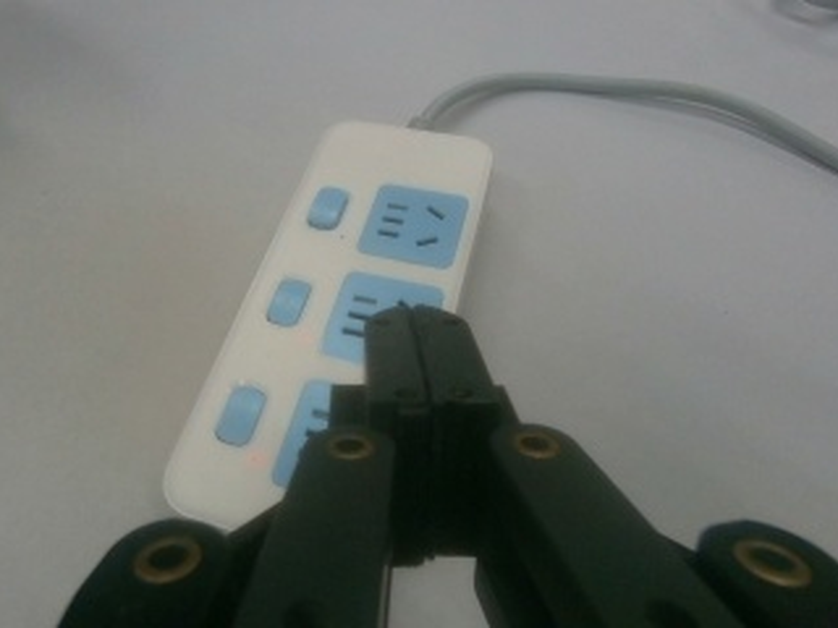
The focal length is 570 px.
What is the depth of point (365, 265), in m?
0.20
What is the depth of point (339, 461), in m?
0.07
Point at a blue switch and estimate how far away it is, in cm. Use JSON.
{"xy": [244, 409], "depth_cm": 17.4}
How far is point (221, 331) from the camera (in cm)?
22.4
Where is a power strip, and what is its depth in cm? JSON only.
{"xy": [370, 247], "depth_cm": 20.3}
